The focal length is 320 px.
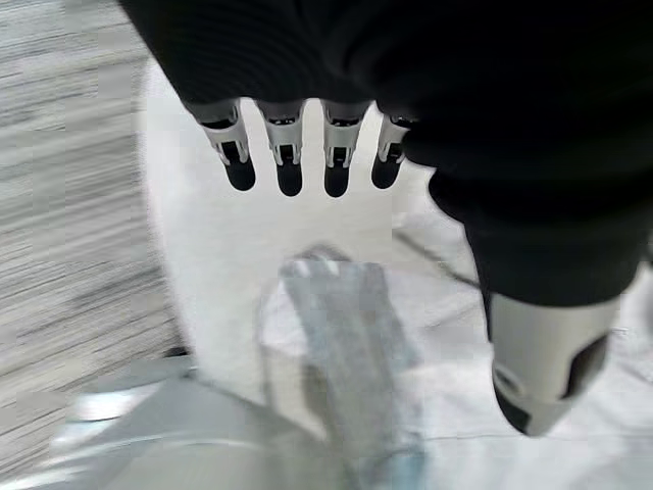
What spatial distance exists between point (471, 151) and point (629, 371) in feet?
1.05

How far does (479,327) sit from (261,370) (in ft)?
0.52

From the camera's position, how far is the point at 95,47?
0.61 metres

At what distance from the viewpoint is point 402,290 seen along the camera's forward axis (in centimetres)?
23.3

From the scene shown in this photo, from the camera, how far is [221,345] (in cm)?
22.9

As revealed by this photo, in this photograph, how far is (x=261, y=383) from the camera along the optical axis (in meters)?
0.22

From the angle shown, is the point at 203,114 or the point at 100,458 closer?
the point at 203,114

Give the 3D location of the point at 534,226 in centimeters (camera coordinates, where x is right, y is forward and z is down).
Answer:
(2.6, 4.2, -0.5)

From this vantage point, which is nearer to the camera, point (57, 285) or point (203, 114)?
point (203, 114)

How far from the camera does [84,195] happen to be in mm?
576

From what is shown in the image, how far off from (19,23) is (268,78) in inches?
34.53

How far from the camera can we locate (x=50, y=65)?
588 mm

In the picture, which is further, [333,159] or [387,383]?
[387,383]

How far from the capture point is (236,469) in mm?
195

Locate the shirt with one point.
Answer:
(347, 336)

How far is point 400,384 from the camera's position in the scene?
21.8cm

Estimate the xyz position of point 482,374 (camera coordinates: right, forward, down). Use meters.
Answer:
(0.105, 0.228, 0.078)
